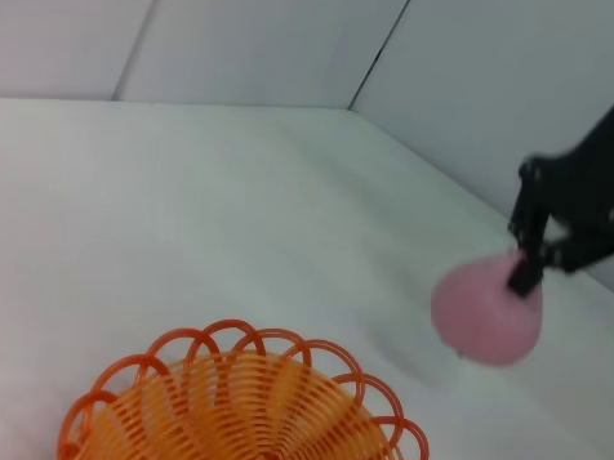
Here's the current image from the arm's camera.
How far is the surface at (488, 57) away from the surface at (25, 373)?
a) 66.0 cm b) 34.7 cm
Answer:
a
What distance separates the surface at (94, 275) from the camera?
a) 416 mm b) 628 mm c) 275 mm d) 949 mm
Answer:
a
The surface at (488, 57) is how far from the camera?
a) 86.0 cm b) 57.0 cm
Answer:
a
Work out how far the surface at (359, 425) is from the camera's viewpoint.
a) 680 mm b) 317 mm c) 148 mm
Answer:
b
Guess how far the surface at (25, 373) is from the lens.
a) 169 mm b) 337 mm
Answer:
b
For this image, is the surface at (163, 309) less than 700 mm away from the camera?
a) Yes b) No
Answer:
a
